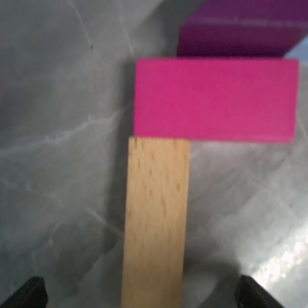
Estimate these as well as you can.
Q: What is the projected distance from the fingertips to the magenta brick located at (213, 99) along the approach direction? Reply in plain English.
A: 0.8 inches from the fingertips.
Q: Is it a move to the right to line the TCP up with the magenta brick located at (213, 99)?
A: Yes.
